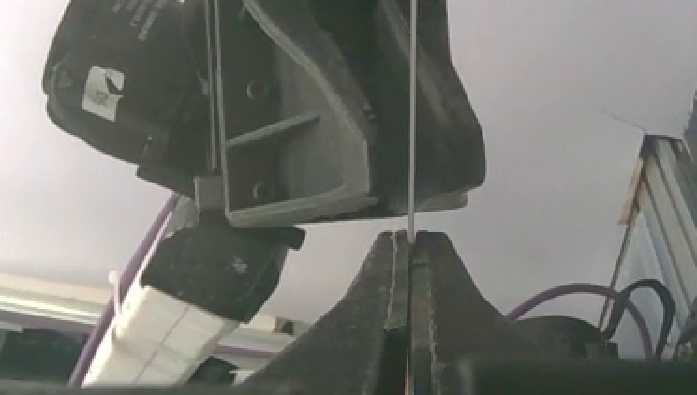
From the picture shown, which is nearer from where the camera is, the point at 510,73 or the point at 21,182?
the point at 510,73

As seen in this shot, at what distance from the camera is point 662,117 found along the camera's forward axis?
70.4cm

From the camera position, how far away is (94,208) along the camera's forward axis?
85.3 centimetres

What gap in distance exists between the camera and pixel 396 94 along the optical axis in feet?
0.671

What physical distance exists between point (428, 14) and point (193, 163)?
14.8 cm

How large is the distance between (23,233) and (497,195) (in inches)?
19.48

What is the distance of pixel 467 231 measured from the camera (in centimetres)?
80.2

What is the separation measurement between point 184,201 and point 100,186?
487mm

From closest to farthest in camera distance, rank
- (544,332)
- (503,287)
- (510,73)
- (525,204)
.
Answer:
(544,332)
(510,73)
(525,204)
(503,287)

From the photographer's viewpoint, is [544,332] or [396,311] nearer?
[396,311]

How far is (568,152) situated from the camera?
0.740 meters

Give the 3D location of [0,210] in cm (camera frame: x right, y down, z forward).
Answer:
(-35.6, 1.2, 87.4)

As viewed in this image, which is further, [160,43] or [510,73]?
[510,73]

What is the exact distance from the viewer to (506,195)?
2.537 ft

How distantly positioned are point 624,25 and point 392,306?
0.631m

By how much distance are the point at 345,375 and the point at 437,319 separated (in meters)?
0.019

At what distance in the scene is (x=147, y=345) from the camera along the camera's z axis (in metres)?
0.437

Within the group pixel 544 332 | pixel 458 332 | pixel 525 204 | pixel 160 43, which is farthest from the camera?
pixel 525 204

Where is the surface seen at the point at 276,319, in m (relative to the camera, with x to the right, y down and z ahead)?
(-0.072, 0.124, 0.857)

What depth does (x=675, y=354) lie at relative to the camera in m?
0.570

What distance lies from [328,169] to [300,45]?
1.27 inches

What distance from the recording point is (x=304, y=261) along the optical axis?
83.1 centimetres

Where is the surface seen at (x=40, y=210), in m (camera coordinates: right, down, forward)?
(-0.313, 0.012, 0.866)
